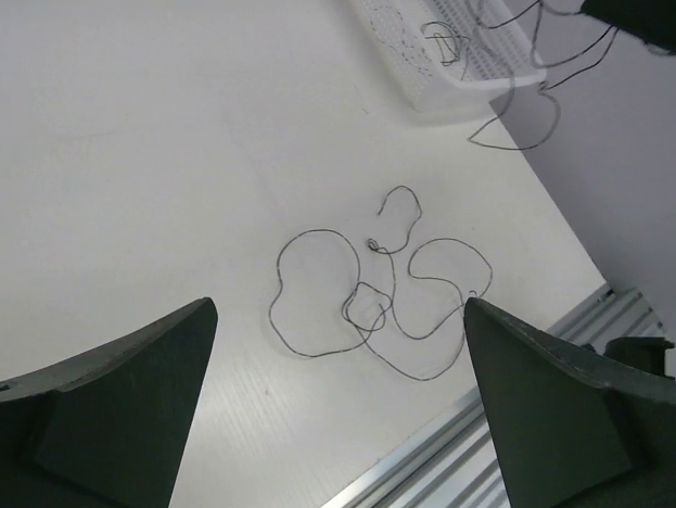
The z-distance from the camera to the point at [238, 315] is 449 millimetres.
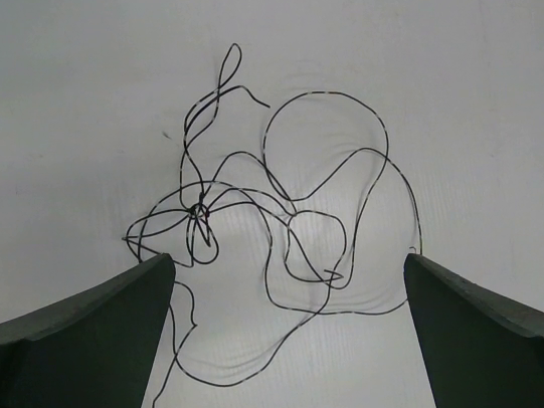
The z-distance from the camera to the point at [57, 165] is 280 millimetres.
